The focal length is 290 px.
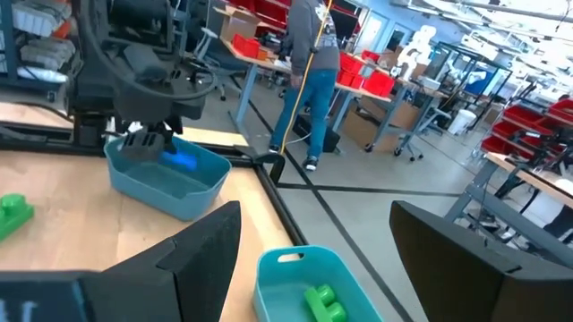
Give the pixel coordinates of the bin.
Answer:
(170, 187)

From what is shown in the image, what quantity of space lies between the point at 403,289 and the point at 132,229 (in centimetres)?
173.6

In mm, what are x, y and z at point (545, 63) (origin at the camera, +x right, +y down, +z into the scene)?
(3863, -1485, 4307)

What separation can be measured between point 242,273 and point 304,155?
2.477m

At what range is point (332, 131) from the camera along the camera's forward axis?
10.386 feet

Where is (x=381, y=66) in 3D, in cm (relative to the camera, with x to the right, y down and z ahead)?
(113.3, -115.4, 349.2)

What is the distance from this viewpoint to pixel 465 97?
15.969ft

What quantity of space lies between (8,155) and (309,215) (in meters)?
1.741

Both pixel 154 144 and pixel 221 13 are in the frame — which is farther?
pixel 221 13

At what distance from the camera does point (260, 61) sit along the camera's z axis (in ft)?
7.850

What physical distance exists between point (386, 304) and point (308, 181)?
3.767 feet

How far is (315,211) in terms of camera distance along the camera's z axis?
2.130 meters

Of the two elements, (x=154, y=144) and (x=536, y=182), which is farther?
(x=536, y=182)

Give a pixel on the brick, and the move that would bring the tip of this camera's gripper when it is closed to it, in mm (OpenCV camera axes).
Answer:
[180,160], offset (-219, -21, 451)

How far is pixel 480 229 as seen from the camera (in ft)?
7.546

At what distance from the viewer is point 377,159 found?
349.3 centimetres

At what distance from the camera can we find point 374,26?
14.719 ft

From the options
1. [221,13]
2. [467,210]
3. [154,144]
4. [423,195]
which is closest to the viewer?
[154,144]

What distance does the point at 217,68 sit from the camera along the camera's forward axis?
3.460 metres
